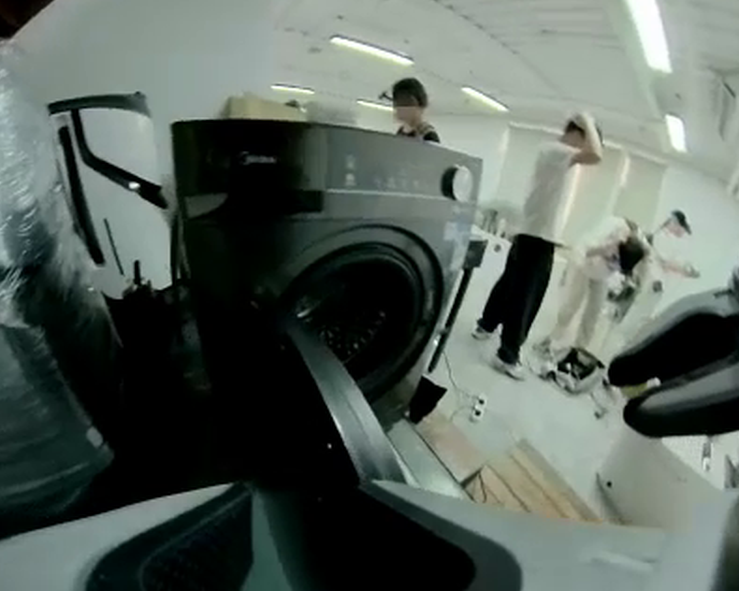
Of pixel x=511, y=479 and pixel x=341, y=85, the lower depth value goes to pixel x=511, y=479.
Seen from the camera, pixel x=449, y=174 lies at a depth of 54.7 centimeters.
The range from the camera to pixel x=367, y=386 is 71.9 centimeters.
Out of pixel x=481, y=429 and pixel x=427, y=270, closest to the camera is pixel x=427, y=270.
